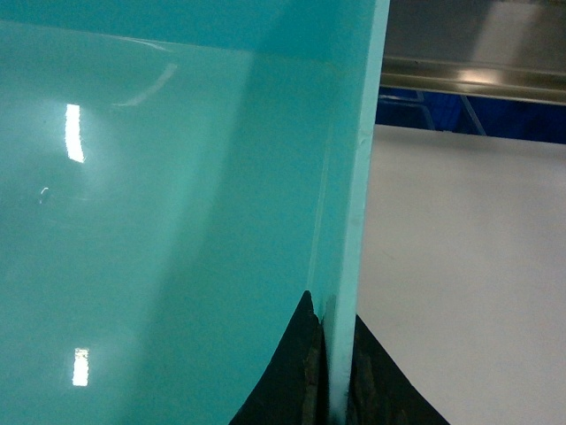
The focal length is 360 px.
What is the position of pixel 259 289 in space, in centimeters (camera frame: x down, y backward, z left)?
(3.4, -16.9, 1.4)

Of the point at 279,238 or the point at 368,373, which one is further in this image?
the point at 279,238

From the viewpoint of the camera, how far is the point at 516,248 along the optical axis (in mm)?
385

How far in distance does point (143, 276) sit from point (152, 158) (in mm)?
63

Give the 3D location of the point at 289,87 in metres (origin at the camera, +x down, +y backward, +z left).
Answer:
(-0.073, -0.201, -0.001)

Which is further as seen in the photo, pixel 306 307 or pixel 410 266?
pixel 410 266

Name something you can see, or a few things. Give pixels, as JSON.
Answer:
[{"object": "steel rail", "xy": [470, 80]}]

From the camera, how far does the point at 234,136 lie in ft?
0.633

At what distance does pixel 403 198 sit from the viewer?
0.420 metres

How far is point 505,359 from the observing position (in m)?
0.316

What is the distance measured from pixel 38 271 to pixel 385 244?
30.6 centimetres

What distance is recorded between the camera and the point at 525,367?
0.313 m

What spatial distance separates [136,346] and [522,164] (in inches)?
19.02

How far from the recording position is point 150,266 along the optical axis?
175 millimetres

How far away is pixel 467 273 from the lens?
0.364 metres

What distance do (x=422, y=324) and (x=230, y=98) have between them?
0.263 m

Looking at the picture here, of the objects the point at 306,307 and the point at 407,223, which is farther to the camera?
the point at 407,223

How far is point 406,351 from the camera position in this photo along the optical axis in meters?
0.313
